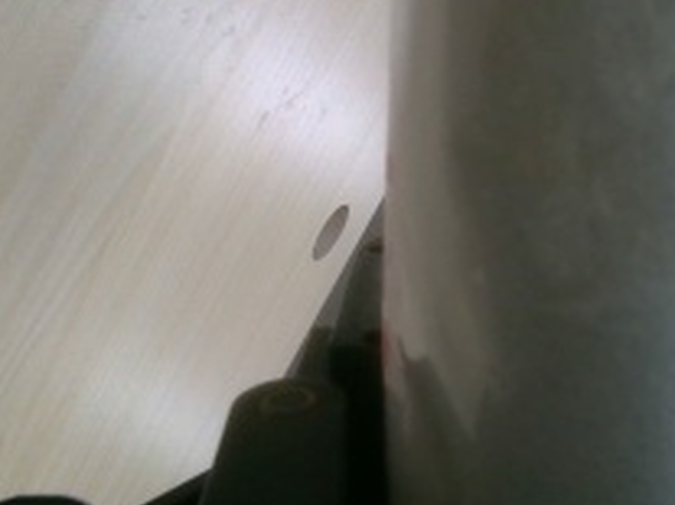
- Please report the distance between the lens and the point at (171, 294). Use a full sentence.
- From where the picture was taken, the point at (171, 294) is about 34.8 centimetres away.
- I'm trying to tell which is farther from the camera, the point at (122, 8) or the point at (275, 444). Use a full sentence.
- Comparing how far the point at (122, 8) and the point at (275, 444) are from the camera, the farther is the point at (122, 8).
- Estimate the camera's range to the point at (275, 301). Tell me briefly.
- The point at (275, 301) sits 45.6 centimetres from the camera.
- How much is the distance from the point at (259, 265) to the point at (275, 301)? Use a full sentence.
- The point at (275, 301) lies at a distance from the point at (259, 265) of about 4.8 centimetres.
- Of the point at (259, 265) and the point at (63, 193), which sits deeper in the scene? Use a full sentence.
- Of the point at (259, 265) and the point at (63, 193), the one farther from the camera is the point at (259, 265).
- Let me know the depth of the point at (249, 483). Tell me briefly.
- The point at (249, 483) is at a depth of 6.6 centimetres.
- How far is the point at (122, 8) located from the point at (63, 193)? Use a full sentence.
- The real-world distance between the point at (122, 8) and the point at (63, 193) is approximately 6.6 centimetres.
